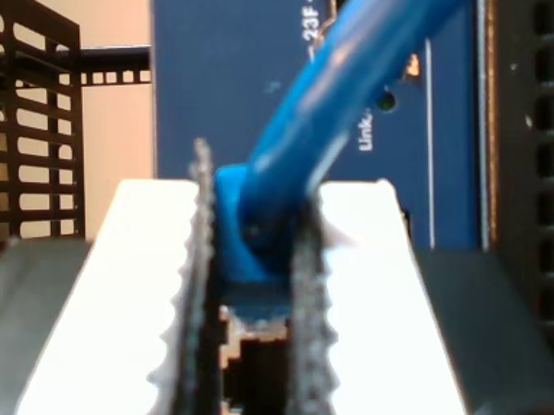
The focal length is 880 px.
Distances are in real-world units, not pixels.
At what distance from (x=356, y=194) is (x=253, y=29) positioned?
32 mm

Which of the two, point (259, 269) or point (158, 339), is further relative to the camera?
point (259, 269)

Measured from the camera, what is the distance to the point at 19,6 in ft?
1.601

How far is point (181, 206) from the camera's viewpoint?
10.2cm

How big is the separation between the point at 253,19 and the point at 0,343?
6.3 centimetres

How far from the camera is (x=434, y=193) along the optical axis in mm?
119

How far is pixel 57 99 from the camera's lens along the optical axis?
0.578 metres

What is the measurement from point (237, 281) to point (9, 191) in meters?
0.376

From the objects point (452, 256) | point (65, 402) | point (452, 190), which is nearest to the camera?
point (65, 402)

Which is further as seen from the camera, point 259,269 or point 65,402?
point 259,269

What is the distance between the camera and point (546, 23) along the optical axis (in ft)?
0.355

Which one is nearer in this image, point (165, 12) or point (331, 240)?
point (331, 240)

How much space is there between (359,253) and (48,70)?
497mm

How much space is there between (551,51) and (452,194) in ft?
0.074

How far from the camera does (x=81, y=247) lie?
93mm

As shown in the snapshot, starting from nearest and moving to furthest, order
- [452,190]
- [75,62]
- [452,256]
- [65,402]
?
[65,402]
[452,256]
[452,190]
[75,62]

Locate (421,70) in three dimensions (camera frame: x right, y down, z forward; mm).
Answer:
(20, -19, 119)

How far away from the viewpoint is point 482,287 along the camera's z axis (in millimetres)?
87

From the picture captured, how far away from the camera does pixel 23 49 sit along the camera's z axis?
503 mm

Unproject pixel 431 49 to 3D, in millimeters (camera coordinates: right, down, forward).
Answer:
(21, -21, 119)

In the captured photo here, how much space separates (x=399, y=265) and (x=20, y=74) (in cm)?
44.3

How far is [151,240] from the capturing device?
3.71 inches

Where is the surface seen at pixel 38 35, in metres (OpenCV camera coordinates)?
(-0.151, -0.109, 0.563)
